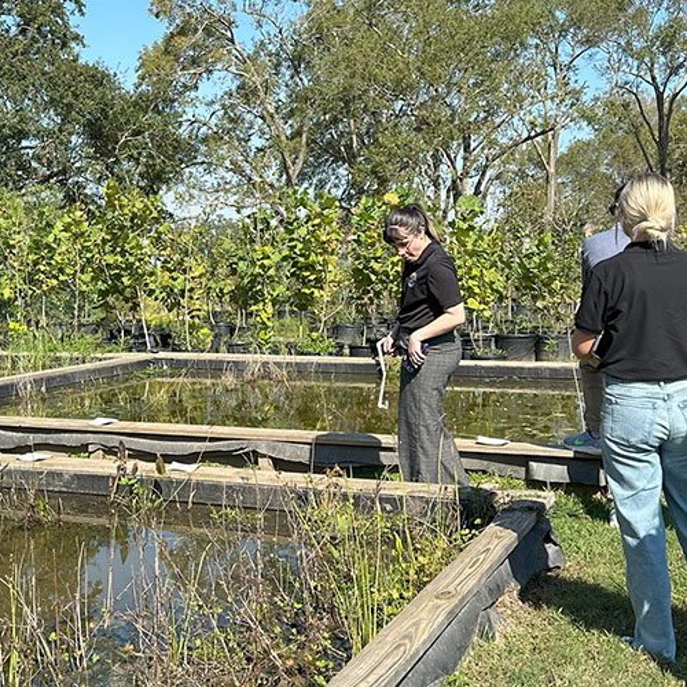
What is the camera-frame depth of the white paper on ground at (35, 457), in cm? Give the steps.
Opposite edges: (17, 458), (53, 454)
True size across the view ≈ 22.4 cm
Size in pixels = sqrt((53 - 17)^2 + (458 - 454)^2) = 36 px
Focal length ≈ 830 px
Depth = focal length * true size / size in pixels = 830 * 22.4 / 36 = 516.4 cm
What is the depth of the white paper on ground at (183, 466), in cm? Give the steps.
Opposite edges: (166, 466), (199, 468)
True size across the view ≈ 19.1 cm
Size in pixels = sqrt((199 - 166)^2 + (468 - 466)^2) = 33 px
Depth = focal length * true size / size in pixels = 830 * 19.1 / 33 = 480.4 cm
